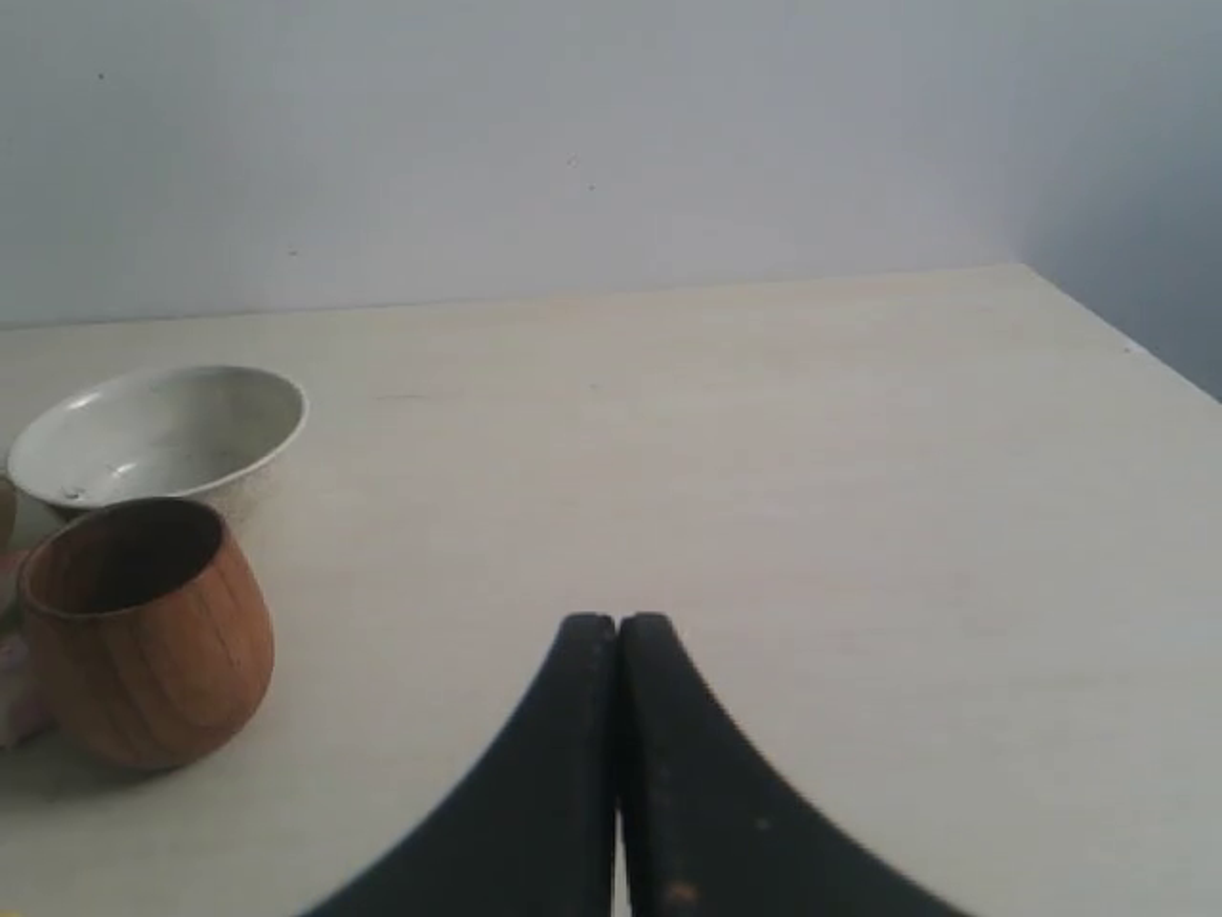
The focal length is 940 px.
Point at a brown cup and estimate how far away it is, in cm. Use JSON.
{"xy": [104, 644], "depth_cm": 29.0}
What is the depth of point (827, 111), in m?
0.639
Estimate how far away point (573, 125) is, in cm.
62.5
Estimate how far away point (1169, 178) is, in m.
0.697
